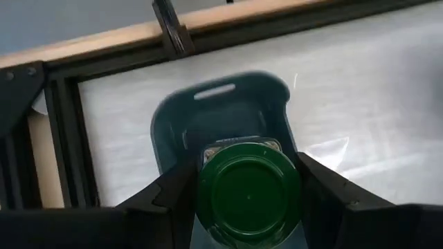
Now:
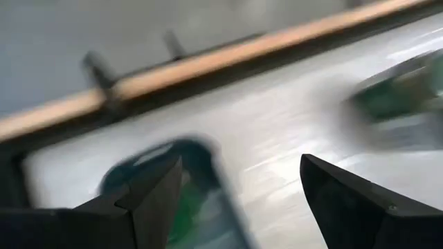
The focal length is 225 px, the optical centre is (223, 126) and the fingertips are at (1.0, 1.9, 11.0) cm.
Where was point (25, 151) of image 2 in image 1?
[80, 75]
